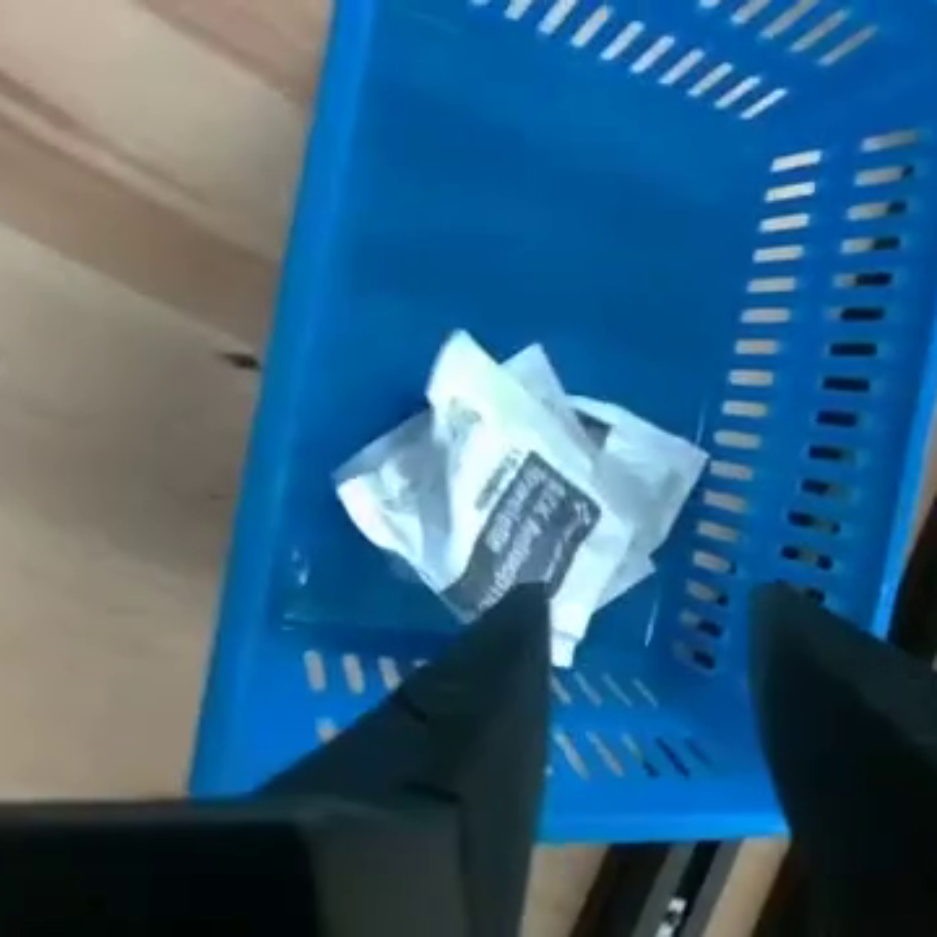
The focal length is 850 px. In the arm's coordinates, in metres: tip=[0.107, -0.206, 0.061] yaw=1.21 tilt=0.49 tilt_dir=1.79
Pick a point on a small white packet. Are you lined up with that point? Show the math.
Small white packet: at (469, 493)
Where the gripper would land: (512, 537)
Gap right in the image ≈ -0.009 m
Gap up in the image ≈ 0.009 m
Image right, in the arm's axes = (cos(yaw), sin(yaw)) = (cos(1.21), sin(1.21)) = (0.353, 0.936)
Image up, in the arm's axes = (-sin(yaw), cos(yaw)) = (-0.936, 0.353)
Move = gap right · image right + gap up · image up = -0.009 · (0.353, 0.936) + 0.009 · (-0.936, 0.353) = (-0.012, -0.005) m
Target = tip + move = (0.107, -0.206) + (-0.012, -0.005) = (0.095, -0.211) m
Distance to move = √((-0.012)² + (-0.005)²) = 0.013 m
Lined up (within 0.02 m)? 0.013 < 0.02, so yes
